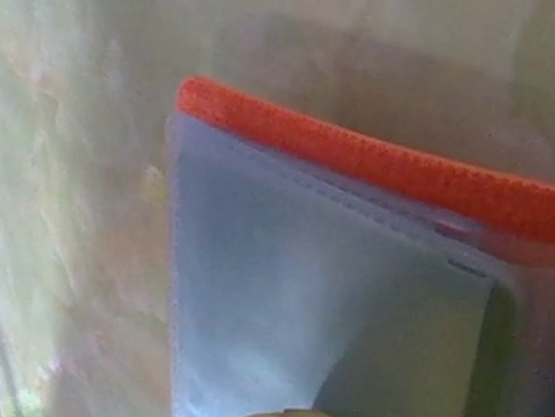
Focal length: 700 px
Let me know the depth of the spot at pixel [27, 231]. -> Around 24.8 centimeters
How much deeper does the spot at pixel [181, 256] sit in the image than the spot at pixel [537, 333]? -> Around 4.1 centimeters
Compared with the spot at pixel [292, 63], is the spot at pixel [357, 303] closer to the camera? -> Yes
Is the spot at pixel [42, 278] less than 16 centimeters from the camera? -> No
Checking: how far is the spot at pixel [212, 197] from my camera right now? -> Around 10.2 centimeters
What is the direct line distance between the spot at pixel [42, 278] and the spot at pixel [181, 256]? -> Around 15.1 centimeters
